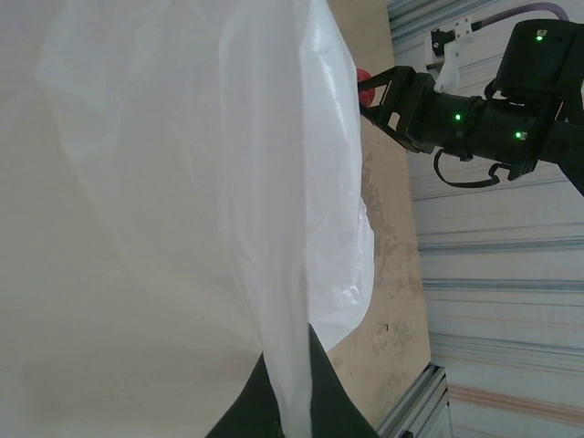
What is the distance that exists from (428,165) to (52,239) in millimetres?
678

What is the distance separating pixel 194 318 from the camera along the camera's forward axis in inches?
11.13

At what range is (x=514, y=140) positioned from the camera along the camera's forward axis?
330 mm

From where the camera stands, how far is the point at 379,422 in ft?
1.655

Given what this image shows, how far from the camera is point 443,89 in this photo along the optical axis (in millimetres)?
379

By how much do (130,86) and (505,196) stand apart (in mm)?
643

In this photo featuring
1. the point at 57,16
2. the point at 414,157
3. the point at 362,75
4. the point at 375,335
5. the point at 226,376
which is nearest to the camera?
the point at 57,16

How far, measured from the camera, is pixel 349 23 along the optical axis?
1.821 feet

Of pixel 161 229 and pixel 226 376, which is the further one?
pixel 226 376

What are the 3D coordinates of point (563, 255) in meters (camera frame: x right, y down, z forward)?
(0.467, 0.067, 0.597)

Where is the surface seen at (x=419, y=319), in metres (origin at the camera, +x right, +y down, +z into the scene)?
(0.243, 0.191, 0.657)

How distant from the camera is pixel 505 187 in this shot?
0.641 metres

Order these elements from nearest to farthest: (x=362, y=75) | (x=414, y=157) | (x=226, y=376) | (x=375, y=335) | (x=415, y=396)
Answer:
(x=226, y=376) → (x=362, y=75) → (x=375, y=335) → (x=415, y=396) → (x=414, y=157)

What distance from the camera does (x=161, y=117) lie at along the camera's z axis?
0.276 metres

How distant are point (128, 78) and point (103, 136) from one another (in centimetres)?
5.1

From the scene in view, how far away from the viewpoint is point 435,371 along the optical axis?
0.712m

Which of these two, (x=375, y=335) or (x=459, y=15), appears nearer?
(x=375, y=335)

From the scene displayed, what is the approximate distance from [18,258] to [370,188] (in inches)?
17.92

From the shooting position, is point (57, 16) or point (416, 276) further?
point (416, 276)

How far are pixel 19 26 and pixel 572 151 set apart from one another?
0.423 meters

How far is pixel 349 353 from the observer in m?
0.462

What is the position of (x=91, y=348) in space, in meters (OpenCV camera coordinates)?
(-0.124, 0.083, 0.223)

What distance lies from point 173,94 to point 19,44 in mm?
103
